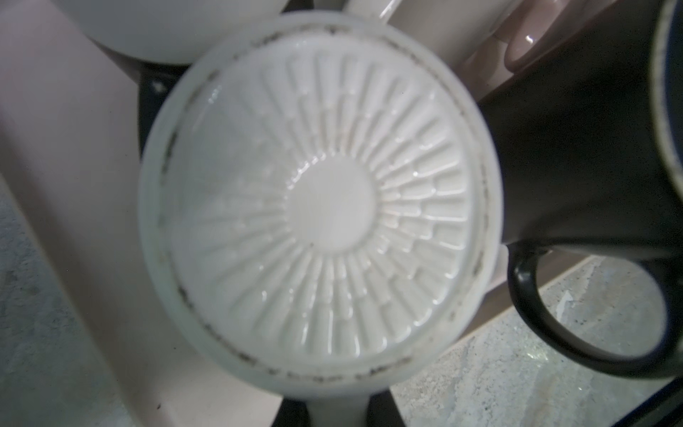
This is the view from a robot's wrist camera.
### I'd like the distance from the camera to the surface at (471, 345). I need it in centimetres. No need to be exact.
15

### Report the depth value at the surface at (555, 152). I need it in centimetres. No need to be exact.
8

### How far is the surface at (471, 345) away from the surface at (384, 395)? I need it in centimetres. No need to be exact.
12

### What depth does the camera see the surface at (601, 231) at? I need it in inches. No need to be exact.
3

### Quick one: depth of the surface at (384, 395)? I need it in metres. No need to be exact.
0.06

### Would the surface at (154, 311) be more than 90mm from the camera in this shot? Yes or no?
yes

